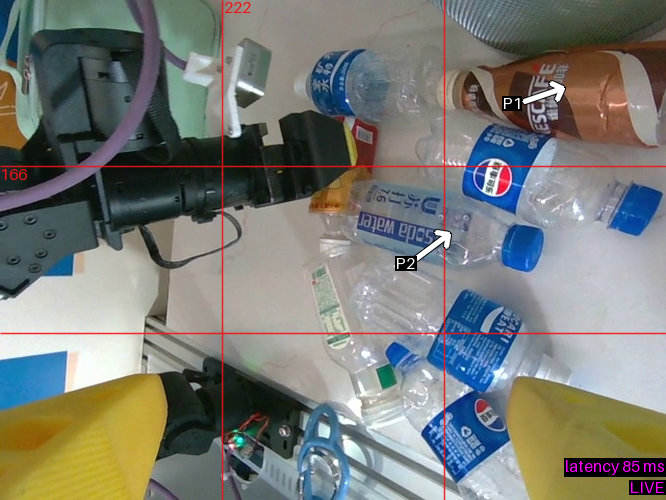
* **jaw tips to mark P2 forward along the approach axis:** 21 centimetres
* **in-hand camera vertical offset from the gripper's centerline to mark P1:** 5 centimetres up
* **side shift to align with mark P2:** 8 centimetres right
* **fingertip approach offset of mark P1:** 20 centimetres
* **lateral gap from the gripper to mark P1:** 14 centimetres right
